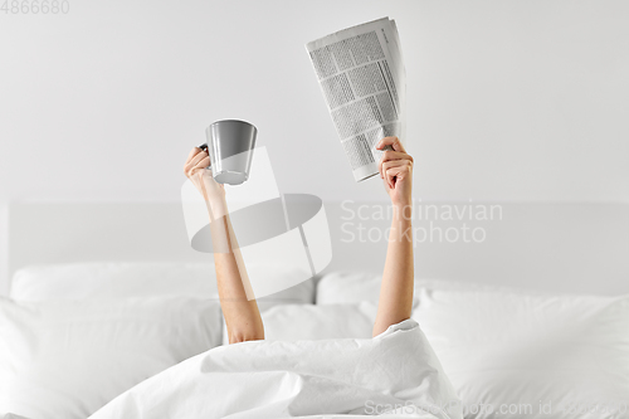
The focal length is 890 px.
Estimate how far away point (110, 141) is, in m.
2.044
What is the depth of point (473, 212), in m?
2.015
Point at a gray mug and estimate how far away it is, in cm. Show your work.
Position in the image: (230, 150)
Opposite edges: (230, 184), (232, 120)
Size in the image = sqrt((232 - 230)^2 + (184 - 120)^2) = 64 px
True size: about 10.9 cm
Distance from the camera = focal length * true size / size in the image = 890 * 10.9 / 64 = 151.6 cm
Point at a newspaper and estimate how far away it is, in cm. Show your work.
Position in the image: (362, 88)
Opposite edges: (357, 25), (369, 176)
Size in the image = sqrt((369 - 357)^2 + (176 - 25)^2) = 151 px
True size: about 25.7 cm
Distance from the camera = focal length * true size / size in the image = 890 * 25.7 / 151 = 151.5 cm
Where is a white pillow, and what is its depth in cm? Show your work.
Position in the image: (141, 282)
Opposite edges: (13, 279), (312, 282)
Size in the image = sqrt((312 - 13)^2 + (282 - 279)^2) = 299 px
True size: about 63.0 cm
Distance from the camera = focal length * true size / size in the image = 890 * 63.0 / 299 = 187.5 cm
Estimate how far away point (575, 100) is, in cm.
201.3
